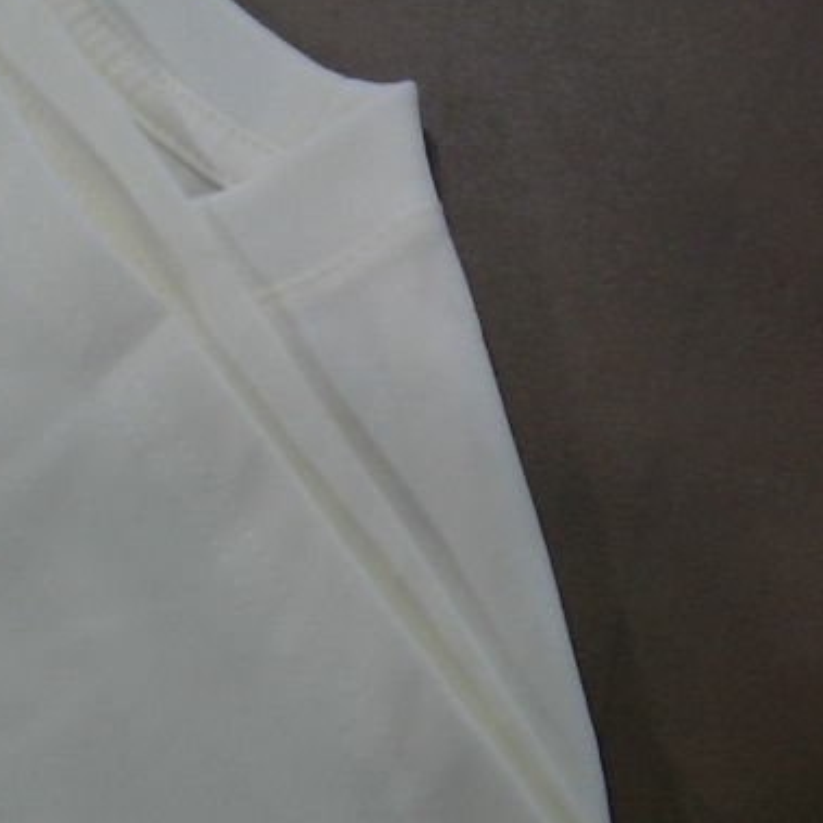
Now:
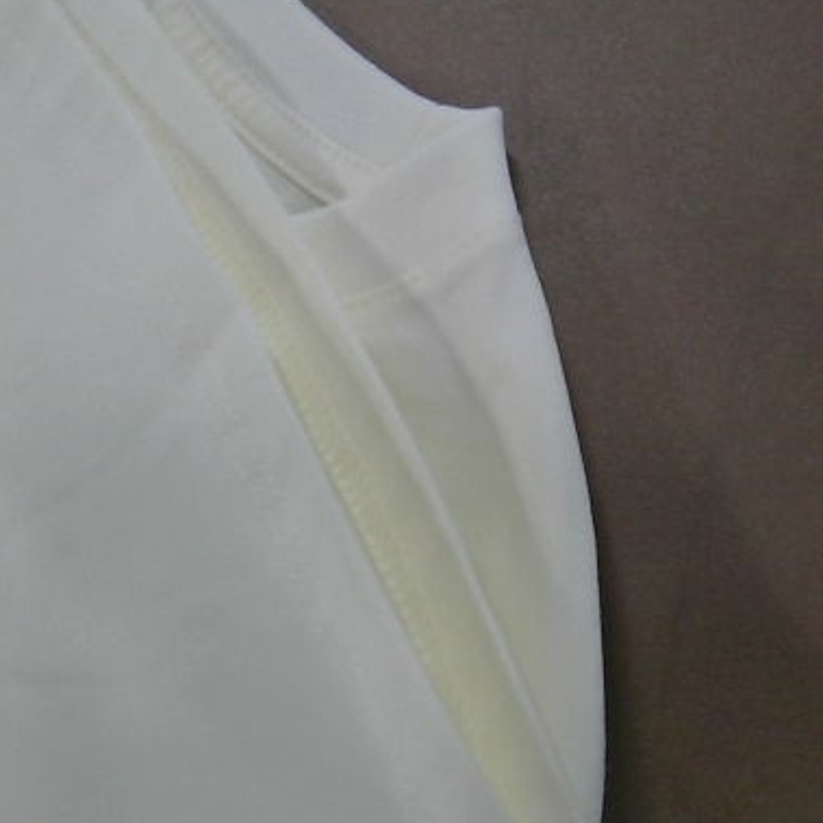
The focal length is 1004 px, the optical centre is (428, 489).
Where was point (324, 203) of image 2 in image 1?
[220, 186]
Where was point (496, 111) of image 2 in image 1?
[410, 86]
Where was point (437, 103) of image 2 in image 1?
[344, 76]
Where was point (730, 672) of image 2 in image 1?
[678, 720]
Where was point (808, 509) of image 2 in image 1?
[763, 534]
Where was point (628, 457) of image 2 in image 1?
[562, 476]
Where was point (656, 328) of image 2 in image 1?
[593, 332]
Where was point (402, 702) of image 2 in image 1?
[306, 759]
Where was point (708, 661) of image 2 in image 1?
[653, 708]
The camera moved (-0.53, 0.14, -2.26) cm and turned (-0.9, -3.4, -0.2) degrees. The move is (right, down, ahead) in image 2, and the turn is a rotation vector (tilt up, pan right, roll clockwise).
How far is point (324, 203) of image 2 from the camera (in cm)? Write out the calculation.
Match in image 1: (220, 186)
Lens distortion: small
Corrected for the turn = (220, 186) rotated by (0.9, 3.4, 0.2) degrees = (282, 171)
Shift in x = 282 - 324 = -42 px
Pixels from centre = 282 - 428 = -146 px
Depth = (focal length × move right - pixels from centre × move ahead) / shift = (1004 × (-0.53) - (-146) × (-2.26)) / (-42) = (-532.12 - 329.96) / (-42) = -862.08 / (-42) = 20.5 cm
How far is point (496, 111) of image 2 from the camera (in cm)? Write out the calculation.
Match in image 1: (410, 86)
Lens distortion: small
Corrected for the turn = (410, 86) rotated by (0.9, 3.4, 0.2) degrees = (471, 67)
Shift in y = 67 - 111 = -44 px
Pixels from centre = 67 - 489 = -422 px
Depth = (focal length × move down - pixels from centre × move ahead) / shift = (1004 × 0.14 - (-422) × (-2.26)) / (-44) = (140.56 - 953.72) / (-44) = -813.16 / (-44) = 18.5 cm
